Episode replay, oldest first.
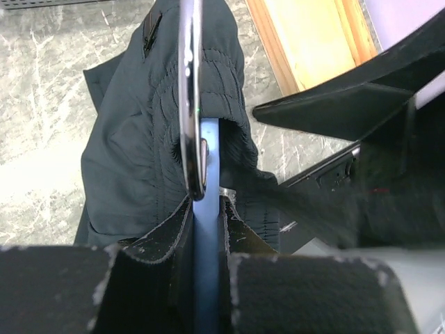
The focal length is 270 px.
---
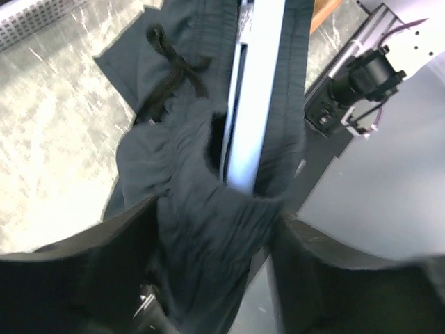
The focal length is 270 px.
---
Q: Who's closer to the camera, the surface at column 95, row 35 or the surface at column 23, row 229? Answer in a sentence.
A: Of the surface at column 95, row 35 and the surface at column 23, row 229, the shallower in depth is the surface at column 23, row 229.
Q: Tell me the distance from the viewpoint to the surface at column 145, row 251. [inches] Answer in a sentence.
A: The depth at the surface at column 145, row 251 is 4.6 inches.
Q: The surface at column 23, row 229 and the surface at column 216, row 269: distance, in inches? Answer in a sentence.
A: The straight-line distance between the surface at column 23, row 229 and the surface at column 216, row 269 is 15.9 inches.
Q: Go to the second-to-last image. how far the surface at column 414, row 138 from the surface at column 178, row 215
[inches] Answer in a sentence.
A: Going straight from the surface at column 414, row 138 to the surface at column 178, row 215 covers 4.4 inches.
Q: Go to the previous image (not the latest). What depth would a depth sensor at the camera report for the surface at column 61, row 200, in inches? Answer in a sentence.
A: The picture puts the surface at column 61, row 200 at a depth of 15.6 inches.
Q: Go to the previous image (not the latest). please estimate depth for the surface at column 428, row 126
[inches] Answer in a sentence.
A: The estimated depth of the surface at column 428, row 126 from the camera is 4.7 inches.
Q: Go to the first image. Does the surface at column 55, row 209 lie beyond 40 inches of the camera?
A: No
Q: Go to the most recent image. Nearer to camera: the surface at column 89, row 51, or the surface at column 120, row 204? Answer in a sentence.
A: Comparing how far the surface at column 89, row 51 and the surface at column 120, row 204 are from the camera, the nearer is the surface at column 120, row 204.
